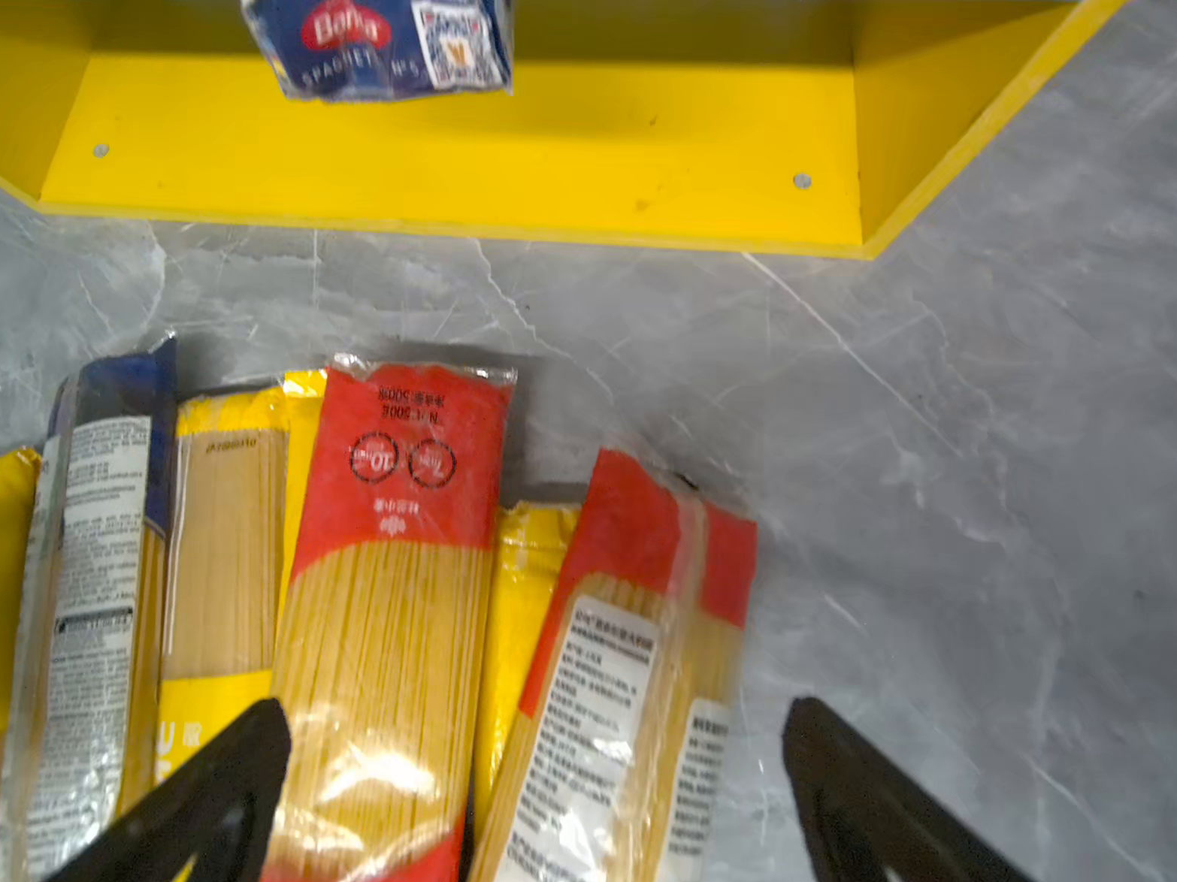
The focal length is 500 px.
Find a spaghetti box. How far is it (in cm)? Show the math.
Pixel: (342, 48)
Edges: (263, 50), (511, 50)
Span in pixels = 511 − 263 = 248 px
Real span ≈ 6.2 cm
Distance from the camera = focal length × real span / span in pixels = 500 × 6.2 / 248 = 12.5 cm
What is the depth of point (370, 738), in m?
0.190
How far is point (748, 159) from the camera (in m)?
0.285
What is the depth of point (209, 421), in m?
0.253
